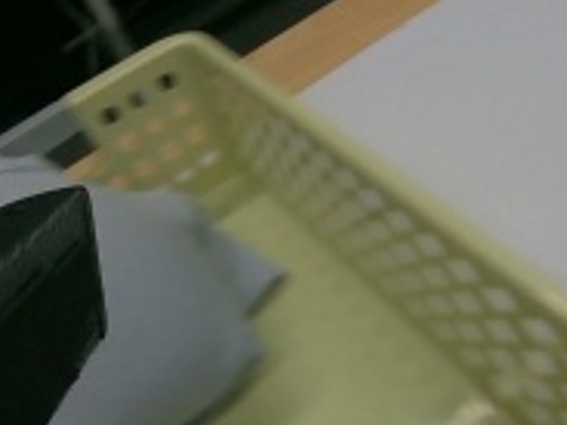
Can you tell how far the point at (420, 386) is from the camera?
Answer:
0.243 m.
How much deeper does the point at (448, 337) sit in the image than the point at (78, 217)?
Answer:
0.144 m.
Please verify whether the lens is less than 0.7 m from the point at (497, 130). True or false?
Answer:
True.
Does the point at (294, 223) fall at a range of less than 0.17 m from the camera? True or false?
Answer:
False.
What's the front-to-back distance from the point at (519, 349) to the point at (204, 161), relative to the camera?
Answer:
0.152 m.
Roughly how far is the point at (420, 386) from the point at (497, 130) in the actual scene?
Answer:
0.145 m.
